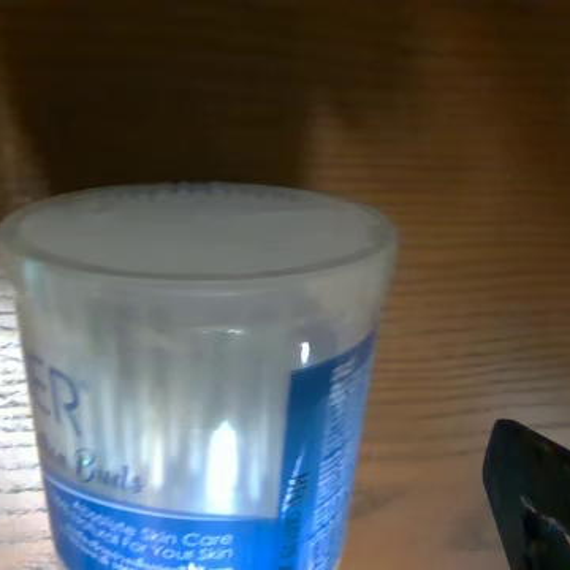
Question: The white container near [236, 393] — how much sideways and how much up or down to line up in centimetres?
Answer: 0.3 right, 1.5 up

